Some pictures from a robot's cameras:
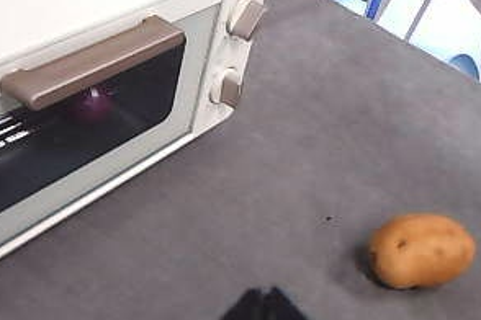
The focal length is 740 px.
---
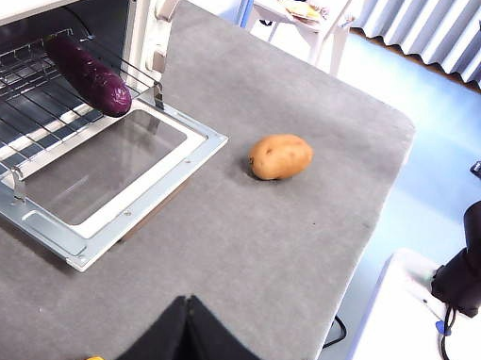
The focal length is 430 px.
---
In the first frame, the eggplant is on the left.
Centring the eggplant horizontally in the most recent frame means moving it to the right.
